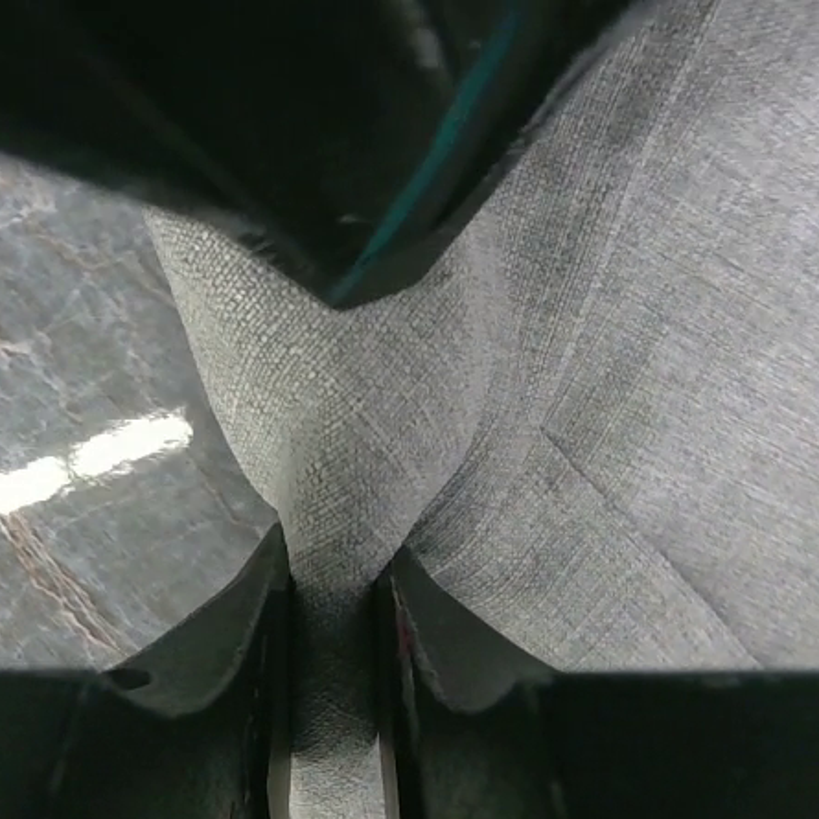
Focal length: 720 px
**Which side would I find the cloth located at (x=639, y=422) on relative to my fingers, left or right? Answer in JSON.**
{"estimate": "right"}

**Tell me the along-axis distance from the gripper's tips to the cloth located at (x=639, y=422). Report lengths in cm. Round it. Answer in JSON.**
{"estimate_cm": 2}

